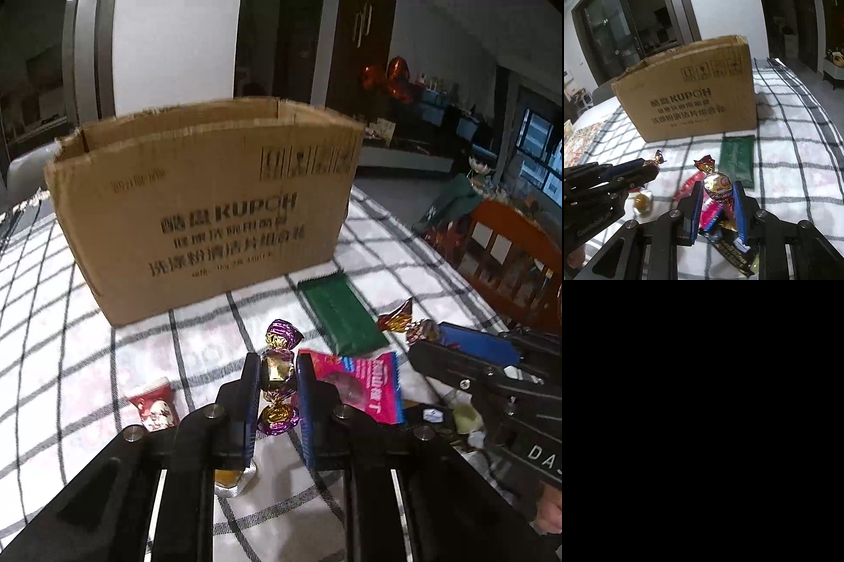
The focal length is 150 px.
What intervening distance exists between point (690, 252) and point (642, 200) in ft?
0.32

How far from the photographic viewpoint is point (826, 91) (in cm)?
132.0

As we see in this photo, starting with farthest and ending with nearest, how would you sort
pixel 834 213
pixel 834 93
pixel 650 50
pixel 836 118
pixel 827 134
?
pixel 650 50, pixel 834 93, pixel 836 118, pixel 827 134, pixel 834 213

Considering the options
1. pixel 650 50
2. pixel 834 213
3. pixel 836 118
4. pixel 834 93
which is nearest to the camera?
pixel 834 213

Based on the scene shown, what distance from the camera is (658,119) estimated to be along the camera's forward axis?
0.24 meters

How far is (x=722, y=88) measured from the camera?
18.6 cm

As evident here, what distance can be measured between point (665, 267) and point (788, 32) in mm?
3434

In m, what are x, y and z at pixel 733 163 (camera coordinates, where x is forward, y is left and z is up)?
(0.188, -0.037, -0.030)

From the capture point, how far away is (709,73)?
17.2cm

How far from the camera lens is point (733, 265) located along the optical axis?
0.331 feet

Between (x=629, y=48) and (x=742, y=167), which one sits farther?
(x=629, y=48)

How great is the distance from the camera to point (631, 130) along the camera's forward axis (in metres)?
0.35

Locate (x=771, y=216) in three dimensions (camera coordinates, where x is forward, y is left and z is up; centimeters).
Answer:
(6.6, -3.5, -4.1)

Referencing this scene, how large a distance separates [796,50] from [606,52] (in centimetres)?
328.9

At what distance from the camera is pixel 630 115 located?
239 mm

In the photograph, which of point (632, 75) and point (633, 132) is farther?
point (633, 132)

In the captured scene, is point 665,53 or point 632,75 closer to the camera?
point 632,75

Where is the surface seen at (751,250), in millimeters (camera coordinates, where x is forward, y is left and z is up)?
(106, -42, -104)

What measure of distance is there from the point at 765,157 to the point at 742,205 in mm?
127

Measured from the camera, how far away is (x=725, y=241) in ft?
0.40

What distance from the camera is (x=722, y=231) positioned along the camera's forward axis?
0.424 feet

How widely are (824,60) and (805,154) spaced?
2.23 meters

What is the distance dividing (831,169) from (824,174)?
1.5 centimetres
